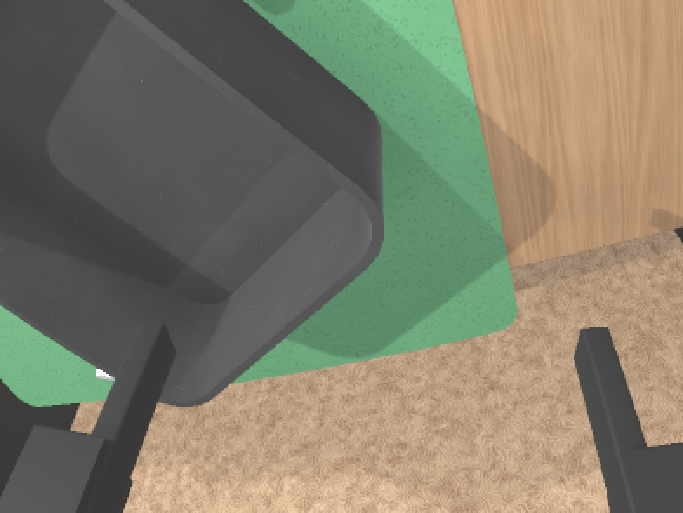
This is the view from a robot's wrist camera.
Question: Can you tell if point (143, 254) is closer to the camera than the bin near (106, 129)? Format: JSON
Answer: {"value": false}

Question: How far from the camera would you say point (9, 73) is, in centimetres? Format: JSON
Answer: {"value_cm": 26.2}

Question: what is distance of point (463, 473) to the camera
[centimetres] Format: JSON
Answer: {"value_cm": 61.5}

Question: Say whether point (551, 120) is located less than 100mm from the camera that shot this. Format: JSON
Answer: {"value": false}

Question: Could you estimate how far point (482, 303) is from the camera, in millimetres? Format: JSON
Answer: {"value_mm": 346}

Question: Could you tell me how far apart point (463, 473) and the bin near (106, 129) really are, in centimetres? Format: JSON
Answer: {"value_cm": 52.3}

